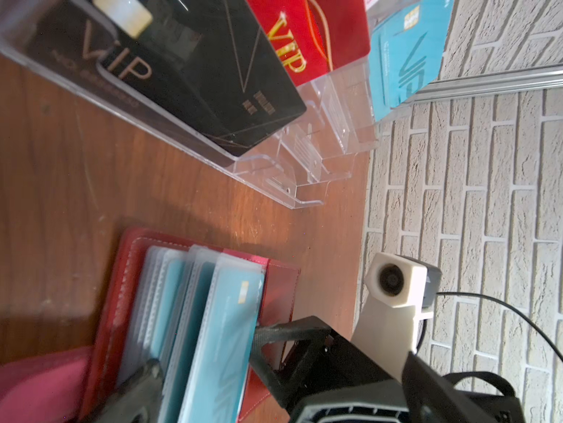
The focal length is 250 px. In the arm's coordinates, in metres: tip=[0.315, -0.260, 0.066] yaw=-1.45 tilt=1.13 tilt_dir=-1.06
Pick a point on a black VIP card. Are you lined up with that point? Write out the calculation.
Black VIP card: at (200, 62)
Going straight down, the gripper lands at: (220, 349)
Offset right in the picture ≈ -0.012 m
Offset up in the picture ≈ 0.104 m
Picture right, in the arm's axes = (cos(yaw), sin(yaw)) = (cos(-1.45), sin(-1.45)) = (0.121, -0.993)
Picture up, in the arm's axes = (-sin(yaw), cos(yaw)) = (0.993, 0.121)
Move = offset right × picture right + offset up × picture up = -0.012 × (0.121, -0.993) + 0.104 × (0.993, 0.121) = (0.102, 0.025) m
Goal = tip + move = (0.315, -0.260) + (0.102, 0.025) = (0.417, -0.235) m
Distance to move = √(0.102² + 0.025²) = 0.105 m
Lined up (within 0.02 m)? 0.105 ≥ 0.02, so no
